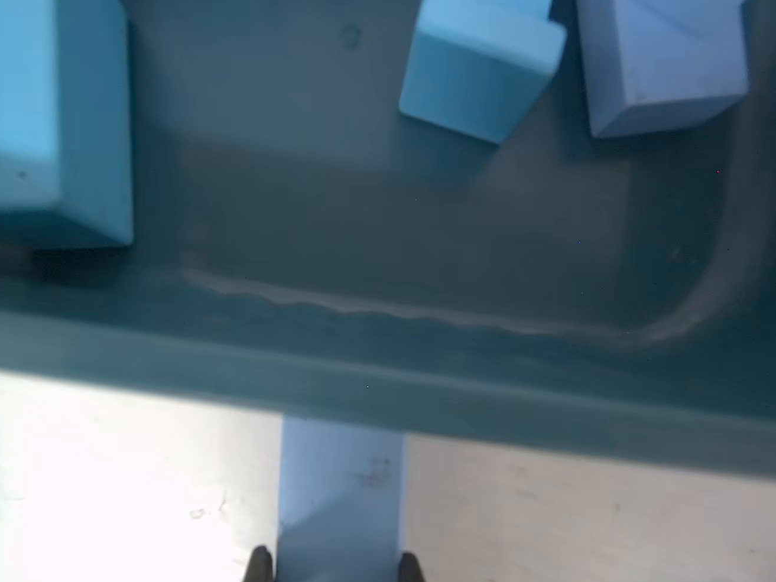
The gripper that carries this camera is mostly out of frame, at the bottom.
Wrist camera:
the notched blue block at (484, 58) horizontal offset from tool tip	right 3 centimetres
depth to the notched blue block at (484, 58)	8 centimetres
